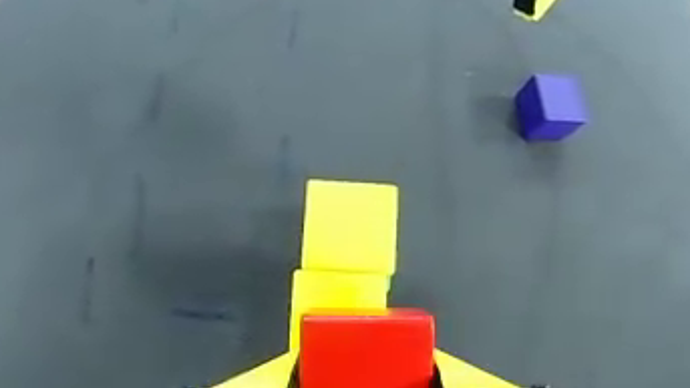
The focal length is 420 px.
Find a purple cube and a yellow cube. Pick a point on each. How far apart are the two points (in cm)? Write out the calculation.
Purple cube: at (552, 105), depth ≈ 22.2 cm
Yellow cube: at (351, 218), depth ≈ 14.1 cm
Gap in the image plane ≈ 12.7 cm
Depth gap = 22.2 − 14.1 = 8.1 cm
Straight-line distance = √(gap in the image plane² + depth gap²) = √(12.7² + 8.1²) = 15.1 cm
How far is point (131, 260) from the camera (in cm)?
21.3
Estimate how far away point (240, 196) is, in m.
0.228
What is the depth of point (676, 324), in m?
0.228
